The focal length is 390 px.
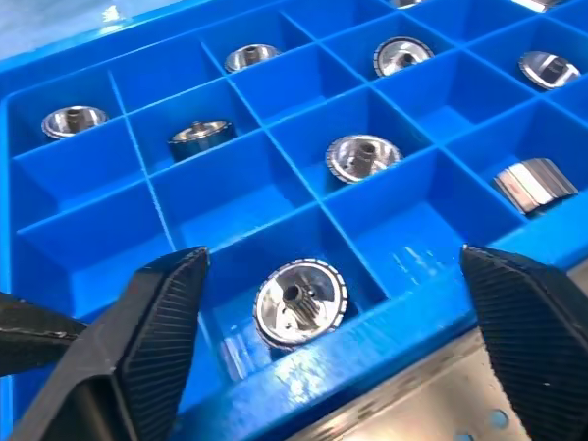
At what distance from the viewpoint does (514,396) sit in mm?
78

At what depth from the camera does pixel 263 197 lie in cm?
18.3

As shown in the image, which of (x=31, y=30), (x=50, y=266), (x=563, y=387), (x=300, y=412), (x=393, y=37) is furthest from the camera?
(x=31, y=30)

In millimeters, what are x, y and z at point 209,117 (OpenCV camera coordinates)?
(-43, -52, 194)

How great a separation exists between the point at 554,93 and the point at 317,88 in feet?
0.362

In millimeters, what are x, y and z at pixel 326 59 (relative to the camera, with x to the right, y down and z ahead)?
(16, -82, 196)

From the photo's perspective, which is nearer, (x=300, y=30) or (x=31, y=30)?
(x=300, y=30)

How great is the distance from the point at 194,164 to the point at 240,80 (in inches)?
2.30

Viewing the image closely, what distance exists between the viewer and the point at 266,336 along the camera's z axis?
0.415 ft

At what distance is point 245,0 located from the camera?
0.694 feet

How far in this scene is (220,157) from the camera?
6.41 inches

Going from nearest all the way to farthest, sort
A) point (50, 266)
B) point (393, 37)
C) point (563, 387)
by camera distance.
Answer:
point (563, 387)
point (50, 266)
point (393, 37)

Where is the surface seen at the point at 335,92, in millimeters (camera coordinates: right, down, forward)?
(21, -67, 203)

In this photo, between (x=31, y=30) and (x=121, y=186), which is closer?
(x=121, y=186)

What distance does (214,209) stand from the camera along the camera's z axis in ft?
0.591

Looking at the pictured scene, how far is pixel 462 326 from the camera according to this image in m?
0.103

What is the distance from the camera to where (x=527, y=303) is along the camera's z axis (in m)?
0.075

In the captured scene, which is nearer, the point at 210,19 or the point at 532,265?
the point at 532,265

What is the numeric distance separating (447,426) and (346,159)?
0.109m

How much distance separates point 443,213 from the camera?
16.4 centimetres

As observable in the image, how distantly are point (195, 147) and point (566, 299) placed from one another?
0.153 meters

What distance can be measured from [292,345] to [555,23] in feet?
0.615

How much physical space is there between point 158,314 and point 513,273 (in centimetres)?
7.1
